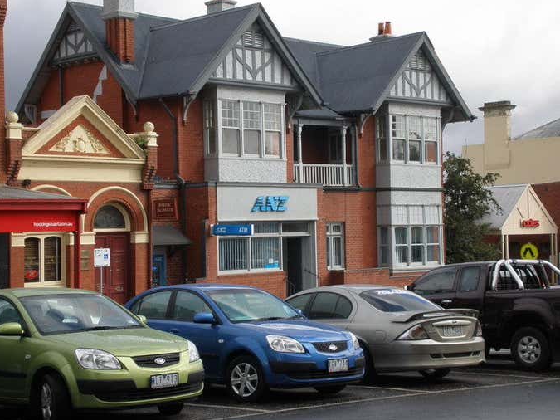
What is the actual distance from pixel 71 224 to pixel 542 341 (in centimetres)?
988

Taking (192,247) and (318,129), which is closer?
(192,247)

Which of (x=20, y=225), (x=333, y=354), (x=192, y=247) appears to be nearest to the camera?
(x=333, y=354)

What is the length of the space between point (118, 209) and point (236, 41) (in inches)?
235

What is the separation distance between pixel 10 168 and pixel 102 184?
9.78ft

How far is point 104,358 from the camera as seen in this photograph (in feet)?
39.3

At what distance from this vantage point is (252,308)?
602 inches

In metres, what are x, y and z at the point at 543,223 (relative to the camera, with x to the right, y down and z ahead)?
(11.32, 0.59, 47.66)

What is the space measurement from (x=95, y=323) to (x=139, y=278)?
50.6 feet

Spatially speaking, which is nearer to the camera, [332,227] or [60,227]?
[60,227]

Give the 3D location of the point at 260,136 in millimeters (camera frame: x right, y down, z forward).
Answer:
(-572, -2110, 31939)

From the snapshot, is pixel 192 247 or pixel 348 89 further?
pixel 348 89

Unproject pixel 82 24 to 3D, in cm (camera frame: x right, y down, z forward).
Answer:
(-569, -534, 3201)

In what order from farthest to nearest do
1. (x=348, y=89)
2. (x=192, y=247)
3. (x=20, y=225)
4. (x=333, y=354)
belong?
1. (x=348, y=89)
2. (x=192, y=247)
3. (x=20, y=225)
4. (x=333, y=354)

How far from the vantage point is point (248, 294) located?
15.6 metres

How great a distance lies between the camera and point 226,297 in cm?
1525

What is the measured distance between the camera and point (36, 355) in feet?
40.1

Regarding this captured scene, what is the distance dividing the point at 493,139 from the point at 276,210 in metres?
32.7

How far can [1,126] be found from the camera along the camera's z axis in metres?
25.2

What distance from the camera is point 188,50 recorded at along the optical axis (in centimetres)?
3144

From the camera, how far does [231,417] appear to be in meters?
13.0

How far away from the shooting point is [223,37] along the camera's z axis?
30.8m

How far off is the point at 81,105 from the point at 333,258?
11460 mm
